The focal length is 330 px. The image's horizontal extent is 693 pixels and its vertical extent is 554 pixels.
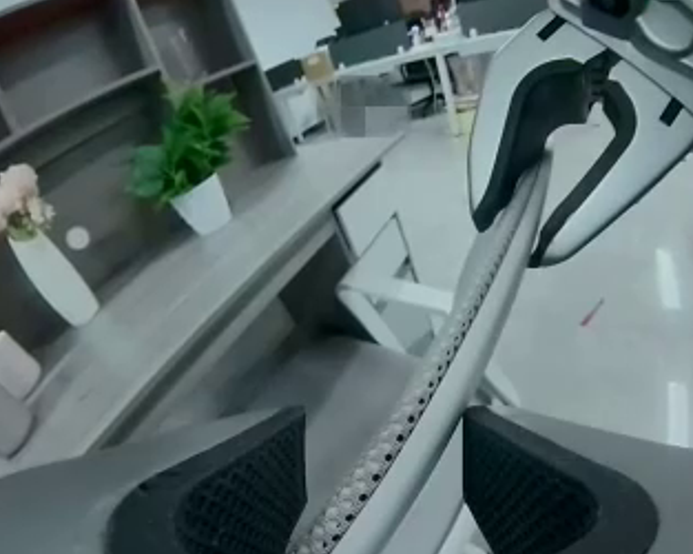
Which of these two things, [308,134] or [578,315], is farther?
[308,134]

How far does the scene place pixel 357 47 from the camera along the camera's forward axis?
2.598 m

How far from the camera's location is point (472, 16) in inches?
75.54

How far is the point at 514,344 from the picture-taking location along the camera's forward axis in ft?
3.408

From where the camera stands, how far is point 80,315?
1.821 ft

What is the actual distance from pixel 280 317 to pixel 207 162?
0.563m

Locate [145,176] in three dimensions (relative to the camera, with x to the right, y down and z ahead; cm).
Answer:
(-38.8, -18.5, 57.6)

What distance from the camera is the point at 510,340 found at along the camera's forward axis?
106.2cm

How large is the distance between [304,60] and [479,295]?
353.7 centimetres

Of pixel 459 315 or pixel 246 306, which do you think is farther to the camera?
pixel 246 306

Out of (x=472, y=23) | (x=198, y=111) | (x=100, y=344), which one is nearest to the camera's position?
(x=100, y=344)

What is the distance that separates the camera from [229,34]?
0.740m

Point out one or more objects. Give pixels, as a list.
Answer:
- mesh backrest (415, 388)

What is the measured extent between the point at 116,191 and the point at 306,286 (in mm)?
527

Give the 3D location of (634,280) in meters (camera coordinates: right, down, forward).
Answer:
(1.051, 0.033, 0.979)

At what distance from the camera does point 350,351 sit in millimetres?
902

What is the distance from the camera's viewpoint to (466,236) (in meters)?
1.587

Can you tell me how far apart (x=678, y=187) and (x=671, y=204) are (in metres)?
0.193
